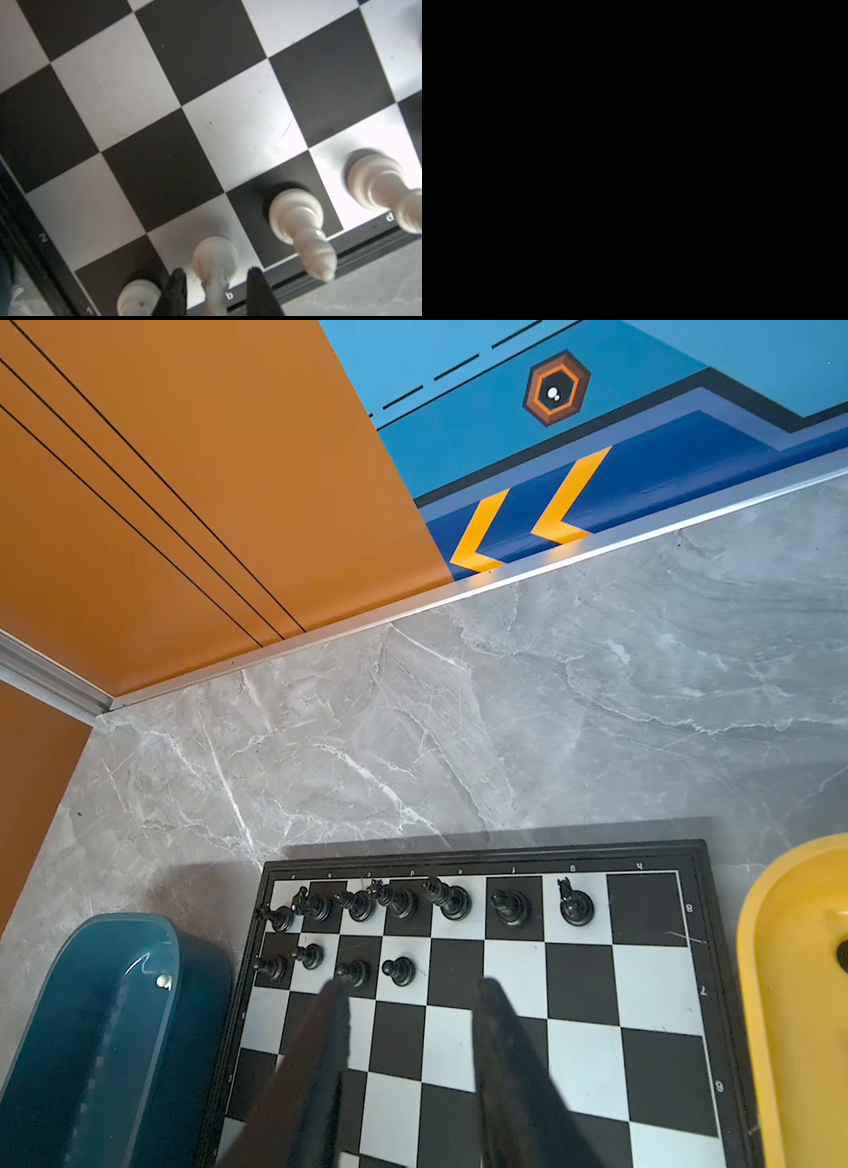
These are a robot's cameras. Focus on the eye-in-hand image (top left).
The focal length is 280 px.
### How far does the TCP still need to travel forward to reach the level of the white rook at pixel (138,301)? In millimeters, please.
7mm

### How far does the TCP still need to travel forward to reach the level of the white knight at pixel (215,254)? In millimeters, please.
12mm

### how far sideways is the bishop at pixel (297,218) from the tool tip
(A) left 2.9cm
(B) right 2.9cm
(B)

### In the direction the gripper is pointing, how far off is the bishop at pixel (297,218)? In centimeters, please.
1.0cm

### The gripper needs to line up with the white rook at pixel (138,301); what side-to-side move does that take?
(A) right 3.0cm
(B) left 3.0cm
(B)

